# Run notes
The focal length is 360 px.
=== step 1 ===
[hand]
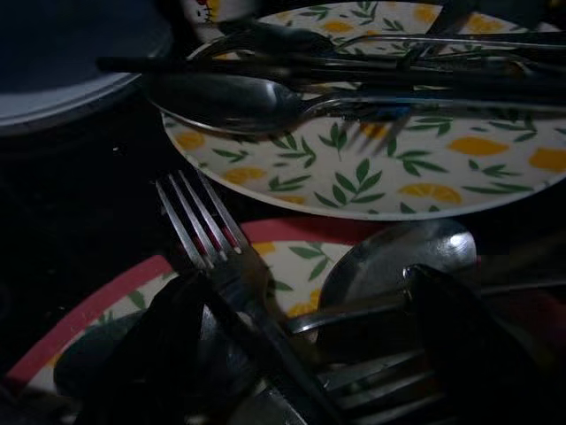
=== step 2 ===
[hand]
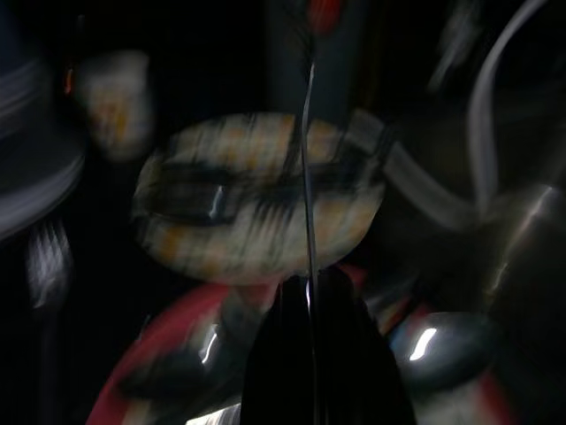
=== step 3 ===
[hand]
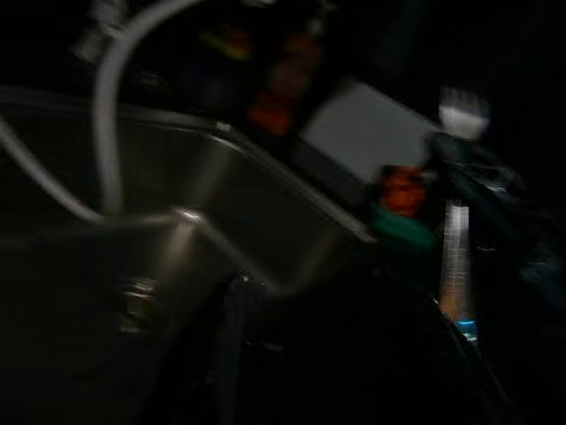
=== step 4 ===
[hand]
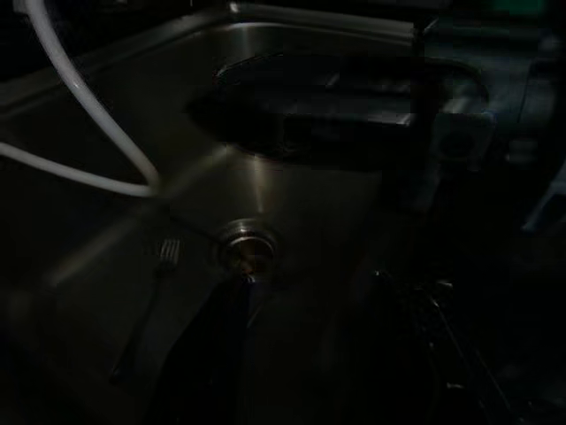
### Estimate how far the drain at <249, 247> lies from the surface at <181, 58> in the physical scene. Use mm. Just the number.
250

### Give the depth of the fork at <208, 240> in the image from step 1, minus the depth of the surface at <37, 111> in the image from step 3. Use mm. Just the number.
-234

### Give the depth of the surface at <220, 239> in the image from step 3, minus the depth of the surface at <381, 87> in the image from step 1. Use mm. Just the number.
500

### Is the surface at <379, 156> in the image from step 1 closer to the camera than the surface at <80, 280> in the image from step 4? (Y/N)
Y

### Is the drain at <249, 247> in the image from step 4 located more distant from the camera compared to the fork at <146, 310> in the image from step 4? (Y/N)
Y

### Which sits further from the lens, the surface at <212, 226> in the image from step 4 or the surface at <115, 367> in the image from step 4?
surface at <212, 226> in the image from step 4

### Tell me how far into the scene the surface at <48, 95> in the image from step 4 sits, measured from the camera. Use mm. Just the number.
331

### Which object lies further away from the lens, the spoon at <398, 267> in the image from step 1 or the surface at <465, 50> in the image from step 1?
surface at <465, 50> in the image from step 1

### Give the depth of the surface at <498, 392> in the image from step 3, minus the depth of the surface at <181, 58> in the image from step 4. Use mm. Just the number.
-380

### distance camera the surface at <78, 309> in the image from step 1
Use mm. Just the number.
133

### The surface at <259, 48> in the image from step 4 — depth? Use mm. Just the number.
508

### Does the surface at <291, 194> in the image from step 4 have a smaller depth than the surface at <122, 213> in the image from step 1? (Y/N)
N

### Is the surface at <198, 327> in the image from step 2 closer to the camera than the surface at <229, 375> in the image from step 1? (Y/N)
N

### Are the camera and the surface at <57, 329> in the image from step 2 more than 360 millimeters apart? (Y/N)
N

